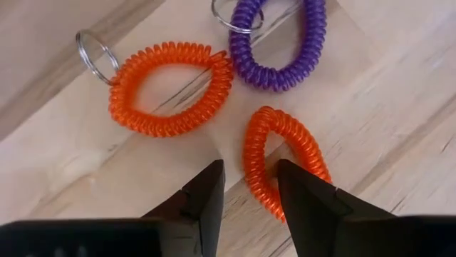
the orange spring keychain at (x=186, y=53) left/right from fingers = Left 3 cm.
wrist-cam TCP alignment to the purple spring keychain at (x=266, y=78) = Right 0 cm, up 4 cm.
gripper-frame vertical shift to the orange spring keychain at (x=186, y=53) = Up 5 cm.
